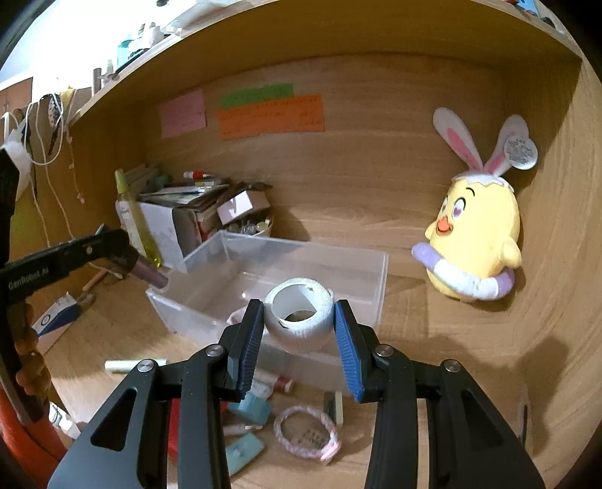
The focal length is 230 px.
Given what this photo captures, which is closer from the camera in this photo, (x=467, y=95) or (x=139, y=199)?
(x=467, y=95)

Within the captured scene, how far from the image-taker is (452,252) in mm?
236

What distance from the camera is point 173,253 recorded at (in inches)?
15.49

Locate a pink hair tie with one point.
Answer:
(305,433)

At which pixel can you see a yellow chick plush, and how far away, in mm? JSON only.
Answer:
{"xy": [476, 241], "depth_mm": 210}

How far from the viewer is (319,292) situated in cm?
12.3

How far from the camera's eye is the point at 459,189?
0.238m

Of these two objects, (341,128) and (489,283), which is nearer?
(489,283)

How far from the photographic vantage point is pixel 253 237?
33.5 centimetres

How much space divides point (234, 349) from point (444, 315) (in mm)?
294

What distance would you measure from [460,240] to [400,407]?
252mm

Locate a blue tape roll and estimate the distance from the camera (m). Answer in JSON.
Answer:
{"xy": [254, 410], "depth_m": 0.160}

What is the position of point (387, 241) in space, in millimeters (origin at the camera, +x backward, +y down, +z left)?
(-410, -16, -169)

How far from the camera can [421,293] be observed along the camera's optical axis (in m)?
0.303

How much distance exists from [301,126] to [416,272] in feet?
1.014

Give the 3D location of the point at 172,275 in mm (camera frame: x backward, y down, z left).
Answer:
(-270, 33, 162)

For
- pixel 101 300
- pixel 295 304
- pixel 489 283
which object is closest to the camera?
pixel 295 304

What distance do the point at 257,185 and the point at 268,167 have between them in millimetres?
47

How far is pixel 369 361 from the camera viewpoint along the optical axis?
0.070 metres

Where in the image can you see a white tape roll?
(299, 314)

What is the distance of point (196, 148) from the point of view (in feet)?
1.428

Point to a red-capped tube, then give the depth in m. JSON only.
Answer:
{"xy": [277, 384], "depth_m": 0.202}
